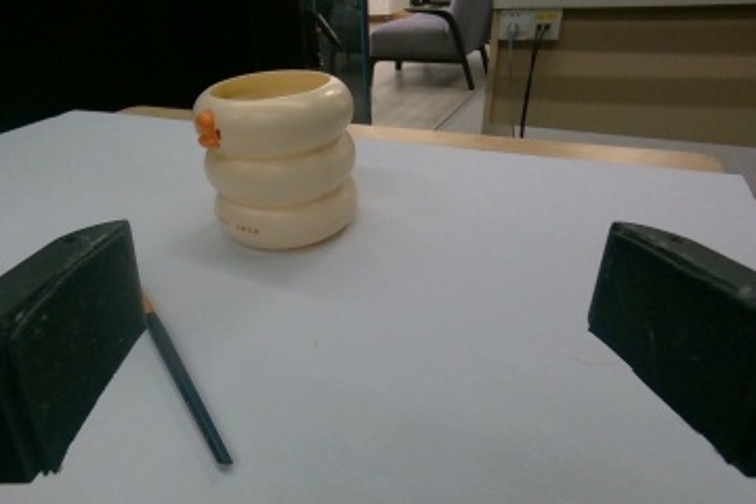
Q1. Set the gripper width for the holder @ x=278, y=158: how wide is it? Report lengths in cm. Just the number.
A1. 9.3

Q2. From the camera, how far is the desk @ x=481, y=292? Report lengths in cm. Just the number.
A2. 24.9

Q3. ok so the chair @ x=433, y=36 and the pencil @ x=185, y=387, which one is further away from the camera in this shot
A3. chair

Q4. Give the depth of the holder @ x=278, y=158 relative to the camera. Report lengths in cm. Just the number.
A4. 27.0

